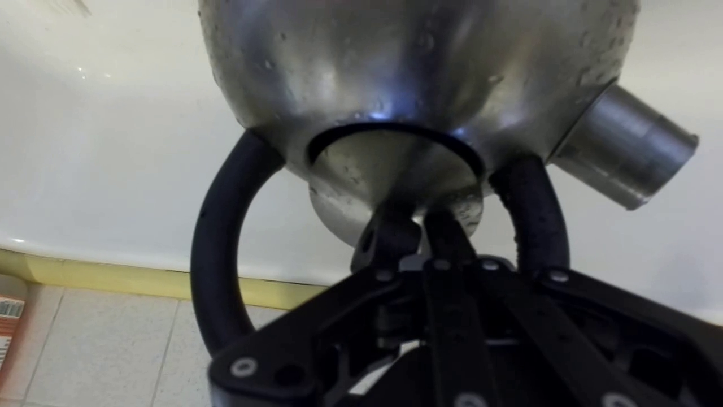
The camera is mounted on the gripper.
the point at (216, 269) farther than the kettle at (417, 62) by:
1 inch
the point at (262, 305) observed depth:
13 inches
spatial distance the point at (147, 330) to the kettle at (417, 62):
13 inches
distance from the point at (69, 369) to the point at (243, 350):
14 inches
d(the point at (216, 269), the point at (676, 336)):
5 inches
